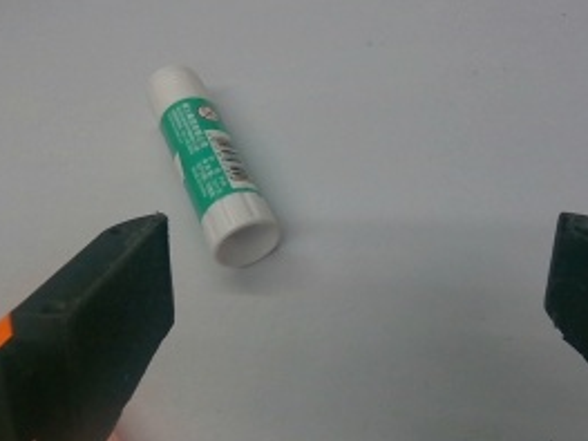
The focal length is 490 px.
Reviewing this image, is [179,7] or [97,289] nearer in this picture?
[97,289]

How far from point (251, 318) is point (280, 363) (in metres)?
0.019

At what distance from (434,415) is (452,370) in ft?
0.046

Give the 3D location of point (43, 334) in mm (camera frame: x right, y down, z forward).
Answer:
(-32, 15, 63)

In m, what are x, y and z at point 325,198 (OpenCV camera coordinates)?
(0.012, -0.009, 0.188)

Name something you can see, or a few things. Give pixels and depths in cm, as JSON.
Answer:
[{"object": "green-and-white glue stick", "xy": [213, 166], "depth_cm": 17.7}]

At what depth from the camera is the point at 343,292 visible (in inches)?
6.55

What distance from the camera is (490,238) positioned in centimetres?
16.2

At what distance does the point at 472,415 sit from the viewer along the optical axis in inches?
5.40

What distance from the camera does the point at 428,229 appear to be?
0.170 meters

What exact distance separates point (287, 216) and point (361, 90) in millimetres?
68

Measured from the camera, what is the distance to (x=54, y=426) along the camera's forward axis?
2.59 inches

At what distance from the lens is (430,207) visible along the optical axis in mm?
174

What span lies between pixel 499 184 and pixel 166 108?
5.27 inches

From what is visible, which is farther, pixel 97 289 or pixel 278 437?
pixel 278 437

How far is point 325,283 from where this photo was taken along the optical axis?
0.170m

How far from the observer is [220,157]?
0.590ft
